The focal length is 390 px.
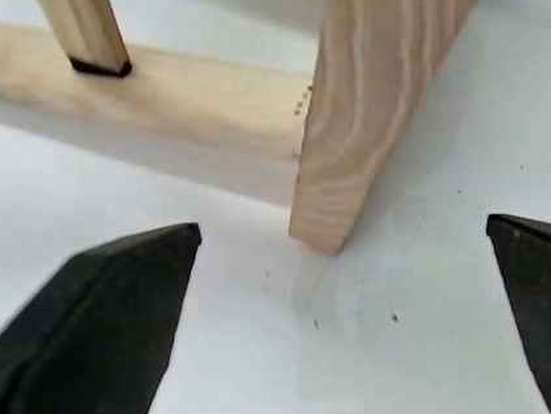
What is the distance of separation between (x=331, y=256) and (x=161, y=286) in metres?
0.10

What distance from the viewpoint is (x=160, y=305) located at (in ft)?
0.27

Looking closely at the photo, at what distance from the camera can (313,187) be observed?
14.0cm

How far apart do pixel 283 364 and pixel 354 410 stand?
0.03 m

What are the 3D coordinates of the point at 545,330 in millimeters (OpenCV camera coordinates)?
(51, 23, 70)

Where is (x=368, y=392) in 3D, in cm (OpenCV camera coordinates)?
(3.7, 7.4, 15.1)

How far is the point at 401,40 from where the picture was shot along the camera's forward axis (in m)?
0.08

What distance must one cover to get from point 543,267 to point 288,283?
0.371 ft

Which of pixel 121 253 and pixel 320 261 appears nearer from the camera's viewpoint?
pixel 121 253

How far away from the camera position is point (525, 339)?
7.7cm

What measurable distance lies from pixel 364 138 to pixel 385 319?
89 mm

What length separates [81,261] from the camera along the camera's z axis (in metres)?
0.07

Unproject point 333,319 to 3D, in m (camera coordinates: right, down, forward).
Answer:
(0.025, 0.048, 0.163)

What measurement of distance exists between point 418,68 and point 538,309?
2.18 inches

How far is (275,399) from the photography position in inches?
5.93

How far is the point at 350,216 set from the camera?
142mm

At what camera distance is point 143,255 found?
7.7 centimetres

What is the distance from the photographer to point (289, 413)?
148mm
